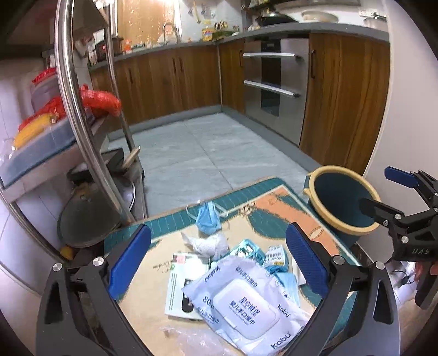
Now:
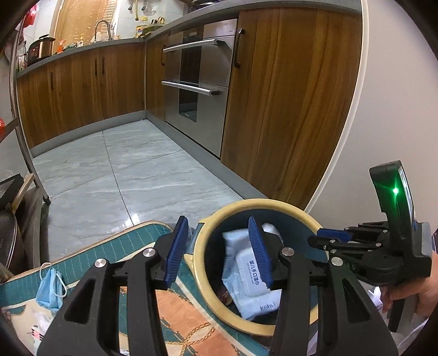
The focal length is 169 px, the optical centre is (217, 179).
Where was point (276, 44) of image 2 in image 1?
[339, 64]
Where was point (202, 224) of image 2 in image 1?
[309, 175]
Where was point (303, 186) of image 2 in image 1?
[360, 166]
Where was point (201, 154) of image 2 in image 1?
[282, 143]
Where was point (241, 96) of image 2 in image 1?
[317, 99]
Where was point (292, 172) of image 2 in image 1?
[352, 156]
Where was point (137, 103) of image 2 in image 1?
[213, 98]
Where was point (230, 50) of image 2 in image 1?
[305, 64]
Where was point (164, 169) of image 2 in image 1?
[252, 153]
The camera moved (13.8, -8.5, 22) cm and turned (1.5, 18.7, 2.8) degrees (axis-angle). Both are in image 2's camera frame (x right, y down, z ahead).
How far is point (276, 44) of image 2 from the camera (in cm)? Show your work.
Same point in image 1: (339, 64)
Lens distortion: too large to triangulate
Depth by eye ≈ 34.4 cm
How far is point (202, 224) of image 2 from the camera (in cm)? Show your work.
Same point in image 1: (309, 175)
Lens distortion: too large to triangulate
Depth by eye ≈ 28.0 cm
